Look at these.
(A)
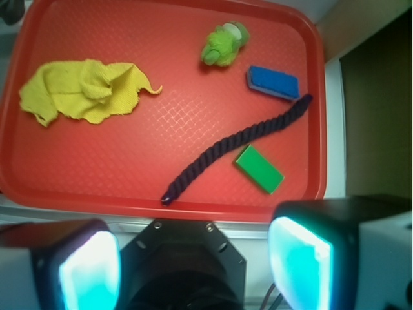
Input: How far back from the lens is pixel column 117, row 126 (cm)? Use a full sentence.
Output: In this image, the depth of pixel column 117, row 126 is roughly 25.6 centimetres.
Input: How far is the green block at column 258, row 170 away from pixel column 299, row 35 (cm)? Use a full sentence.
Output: Measured in 3D, the distance from the green block at column 258, row 170 to pixel column 299, row 35 is 21.5 centimetres.
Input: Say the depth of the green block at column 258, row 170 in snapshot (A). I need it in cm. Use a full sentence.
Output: The estimated depth of the green block at column 258, row 170 in snapshot (A) from the camera is 26.4 centimetres.
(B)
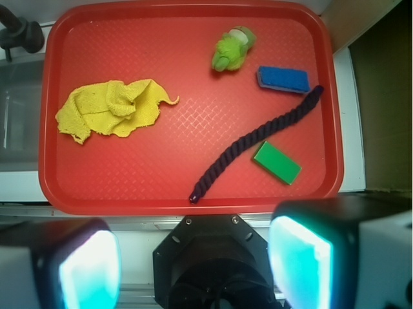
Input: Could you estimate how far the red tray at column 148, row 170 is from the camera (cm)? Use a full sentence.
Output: Seen from the camera, the red tray at column 148, row 170 lies at a depth of 28.6 centimetres.
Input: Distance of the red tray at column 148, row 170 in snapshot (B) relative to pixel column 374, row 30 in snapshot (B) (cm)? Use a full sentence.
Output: The Euclidean distance from pixel column 374, row 30 in snapshot (B) to the red tray at column 148, row 170 in snapshot (B) measures 36.8 centimetres.
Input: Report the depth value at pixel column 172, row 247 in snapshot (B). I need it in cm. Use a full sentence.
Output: From the lens, pixel column 172, row 247 in snapshot (B) is about 26.1 centimetres away.
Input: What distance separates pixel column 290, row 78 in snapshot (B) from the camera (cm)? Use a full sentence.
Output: Pixel column 290, row 78 in snapshot (B) sits 28.1 centimetres from the camera.
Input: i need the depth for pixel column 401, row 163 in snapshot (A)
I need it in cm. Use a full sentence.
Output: From where the picture was taken, pixel column 401, row 163 in snapshot (A) is about 22.3 centimetres away.
